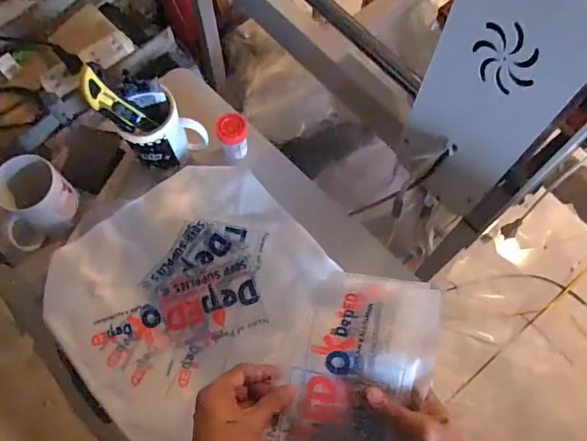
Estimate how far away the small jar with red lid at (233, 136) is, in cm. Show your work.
Endpoints: (233, 112), (233, 160)
Real span ≈ 6.9 cm
Apparent span = 160 - 112 = 48 px
Focal length ≈ 440 px
Distance from the camera = focal length × real span / apparent span = 440 × 6.9 / 48 = 63.2 cm
